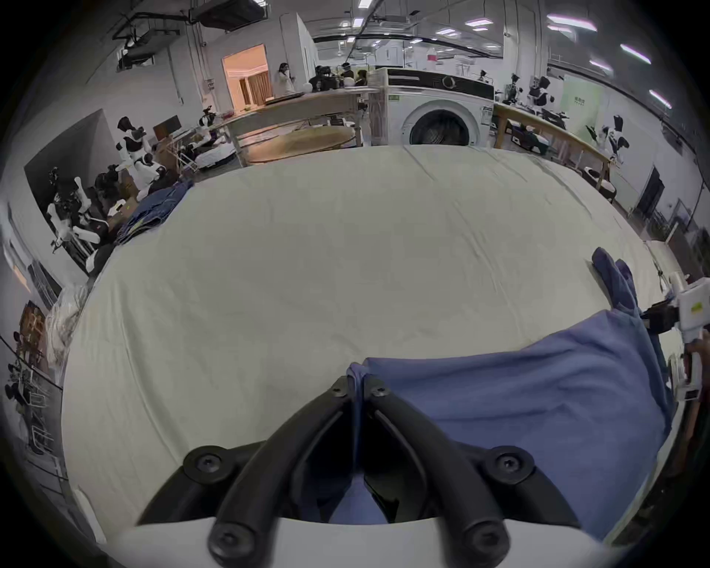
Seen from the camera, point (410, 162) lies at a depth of 44.7 cm.
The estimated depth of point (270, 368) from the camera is 18.1 cm.
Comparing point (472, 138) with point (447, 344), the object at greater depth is point (472, 138).
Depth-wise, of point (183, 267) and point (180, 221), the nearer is point (183, 267).
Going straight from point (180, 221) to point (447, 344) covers 58.8 cm.
